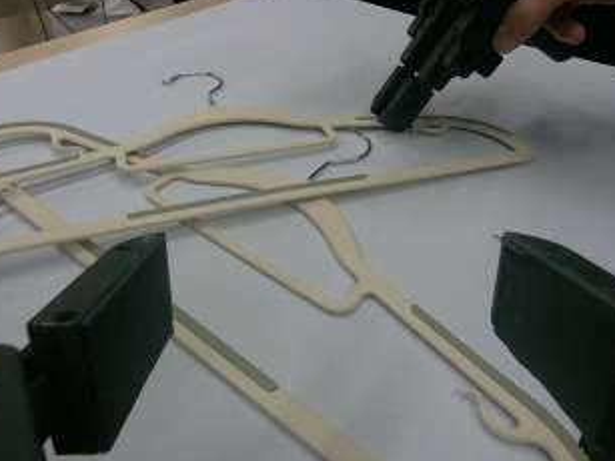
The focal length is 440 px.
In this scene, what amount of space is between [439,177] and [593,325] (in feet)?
0.805

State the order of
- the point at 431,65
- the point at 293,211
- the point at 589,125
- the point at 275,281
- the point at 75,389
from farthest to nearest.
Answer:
1. the point at 589,125
2. the point at 431,65
3. the point at 293,211
4. the point at 275,281
5. the point at 75,389

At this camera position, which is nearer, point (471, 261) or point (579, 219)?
point (471, 261)

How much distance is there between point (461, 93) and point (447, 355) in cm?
27.7

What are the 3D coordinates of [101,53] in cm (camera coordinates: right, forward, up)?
(-20.4, 42.2, 17.6)

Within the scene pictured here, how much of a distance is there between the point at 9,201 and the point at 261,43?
29.9 cm

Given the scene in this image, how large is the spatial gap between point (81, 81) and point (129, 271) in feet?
1.212

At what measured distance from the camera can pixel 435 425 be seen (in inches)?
7.20

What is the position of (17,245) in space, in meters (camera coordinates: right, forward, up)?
(-0.159, 0.234, -0.008)

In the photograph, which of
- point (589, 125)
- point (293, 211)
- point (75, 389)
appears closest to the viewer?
point (75, 389)

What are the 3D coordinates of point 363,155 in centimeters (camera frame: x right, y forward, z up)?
(4.1, 32.0, 5.5)

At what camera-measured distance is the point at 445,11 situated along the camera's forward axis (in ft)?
1.012

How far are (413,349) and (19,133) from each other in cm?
30.4

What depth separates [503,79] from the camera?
0.422m

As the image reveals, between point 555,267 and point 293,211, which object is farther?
point 293,211

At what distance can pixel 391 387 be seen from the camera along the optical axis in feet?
0.635

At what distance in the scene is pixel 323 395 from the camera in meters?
0.189

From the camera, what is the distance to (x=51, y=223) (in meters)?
0.251

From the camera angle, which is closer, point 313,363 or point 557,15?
point 313,363

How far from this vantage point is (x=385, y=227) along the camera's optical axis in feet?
0.875

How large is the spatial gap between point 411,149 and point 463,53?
7.5cm

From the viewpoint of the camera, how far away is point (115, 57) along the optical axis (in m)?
0.417

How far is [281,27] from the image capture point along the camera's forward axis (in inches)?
19.41
